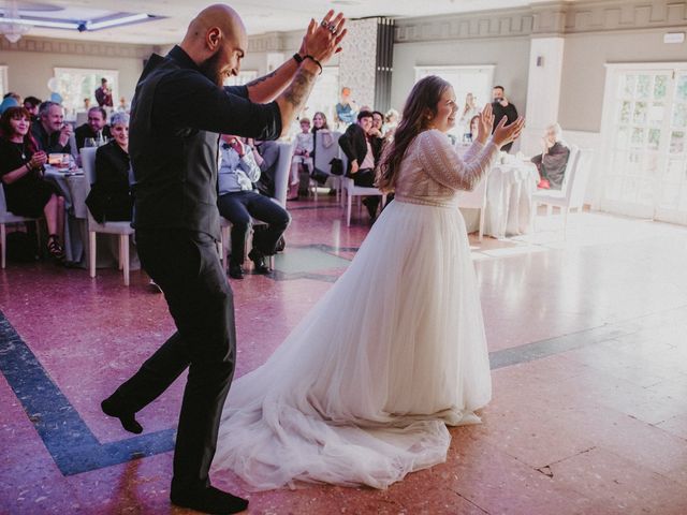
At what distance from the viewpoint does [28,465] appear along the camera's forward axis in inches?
92.4

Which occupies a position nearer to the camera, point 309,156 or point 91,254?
point 91,254

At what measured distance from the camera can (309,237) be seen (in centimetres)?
667

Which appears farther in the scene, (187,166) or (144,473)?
(144,473)

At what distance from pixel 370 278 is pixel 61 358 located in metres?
1.72

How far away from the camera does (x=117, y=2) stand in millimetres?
11797

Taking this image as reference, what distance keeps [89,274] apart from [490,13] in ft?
27.1

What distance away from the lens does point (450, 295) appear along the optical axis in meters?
2.70

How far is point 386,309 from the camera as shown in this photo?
8.64 feet

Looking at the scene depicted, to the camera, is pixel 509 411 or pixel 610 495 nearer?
pixel 610 495

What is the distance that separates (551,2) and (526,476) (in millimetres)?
8689

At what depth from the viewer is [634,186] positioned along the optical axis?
29.9 ft

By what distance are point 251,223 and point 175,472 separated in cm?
321

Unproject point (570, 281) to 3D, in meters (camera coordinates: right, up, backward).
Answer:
(1.81, -0.19, -5.35)

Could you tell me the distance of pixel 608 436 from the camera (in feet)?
9.02

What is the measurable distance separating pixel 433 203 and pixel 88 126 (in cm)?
511

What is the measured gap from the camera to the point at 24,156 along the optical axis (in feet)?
17.2

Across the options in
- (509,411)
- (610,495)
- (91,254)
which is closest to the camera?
(610,495)

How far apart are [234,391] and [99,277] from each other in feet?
8.57

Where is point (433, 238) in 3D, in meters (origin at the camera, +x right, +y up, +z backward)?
(0.36, 0.07, -2.68)

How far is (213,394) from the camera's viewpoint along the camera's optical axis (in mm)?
2018

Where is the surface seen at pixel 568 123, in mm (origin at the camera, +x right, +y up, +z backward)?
(3289, 1955, -9836)

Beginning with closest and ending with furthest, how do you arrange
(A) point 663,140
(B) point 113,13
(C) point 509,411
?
(C) point 509,411, (A) point 663,140, (B) point 113,13
